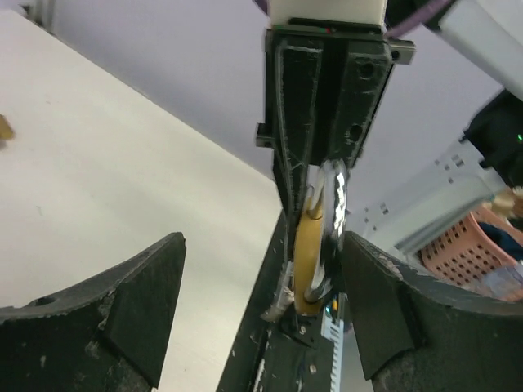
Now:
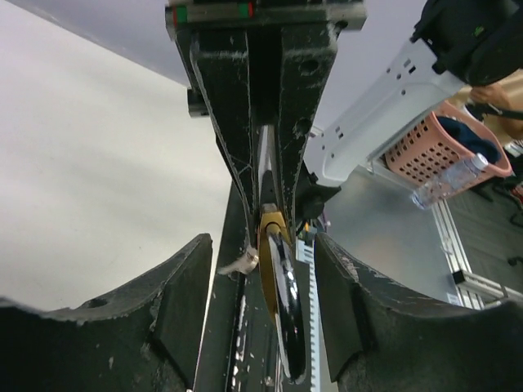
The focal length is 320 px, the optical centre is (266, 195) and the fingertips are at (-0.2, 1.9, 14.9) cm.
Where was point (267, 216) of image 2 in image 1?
[308, 224]
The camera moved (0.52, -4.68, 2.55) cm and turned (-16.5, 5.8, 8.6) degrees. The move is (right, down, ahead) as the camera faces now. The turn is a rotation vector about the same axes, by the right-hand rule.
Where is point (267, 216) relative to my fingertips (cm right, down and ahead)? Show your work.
Same point in image 1: (308, 224)
Lens distortion: small
With the camera's turn undone = (308, 224) rotated by (16.5, -5.8, -8.6) degrees = (273, 127)
Shift in y = 127 − 216 = -89 px
Pixels from centre = 127 − 195 = -68 px
Depth = (focal length × move down − pixels from centre × move ahead) / shift = (320 × (-4.68) − (-68) × 2.55) / (-89) = (-1497.6 − (-173.4)) / (-89) = -1324.2 / (-89) = 14.9 cm
Right of the camera = (x − centre x) × depth / focal length = (267 − 266) × 14.9 / 320 = 0.0 cm
Down from the camera = (y − centre y) × depth / focal length = (216 − 195) × 14.9 / 320 = 1.0 cm
Offset = (right, down, depth) − fingertips = (0.0, 1.0, 14.9) − (-0.2, 1.9, 14.9) = (0.2, -0.9, 0.0) cm
Between the fingers? maybe
